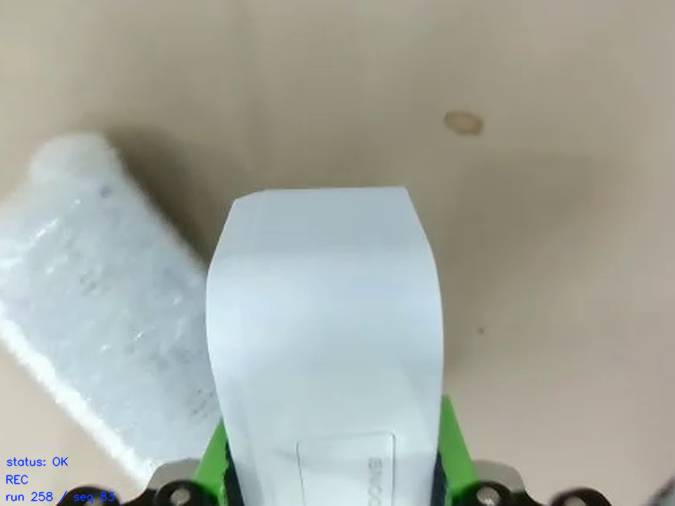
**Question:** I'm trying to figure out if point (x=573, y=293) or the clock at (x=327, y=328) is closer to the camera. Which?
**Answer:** clock at (x=327, y=328)

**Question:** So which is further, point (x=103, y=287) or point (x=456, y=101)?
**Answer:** point (x=456, y=101)

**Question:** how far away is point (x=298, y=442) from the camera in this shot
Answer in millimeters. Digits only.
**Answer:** 108

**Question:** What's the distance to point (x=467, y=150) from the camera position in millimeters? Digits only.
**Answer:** 233

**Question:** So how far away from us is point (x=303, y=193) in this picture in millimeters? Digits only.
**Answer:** 140

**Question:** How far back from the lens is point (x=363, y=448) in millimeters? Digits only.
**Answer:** 110

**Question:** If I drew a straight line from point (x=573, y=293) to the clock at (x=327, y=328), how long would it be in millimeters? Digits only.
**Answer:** 193

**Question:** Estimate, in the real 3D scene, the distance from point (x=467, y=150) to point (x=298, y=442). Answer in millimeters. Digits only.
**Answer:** 161

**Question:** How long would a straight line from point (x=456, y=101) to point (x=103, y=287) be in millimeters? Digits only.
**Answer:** 157

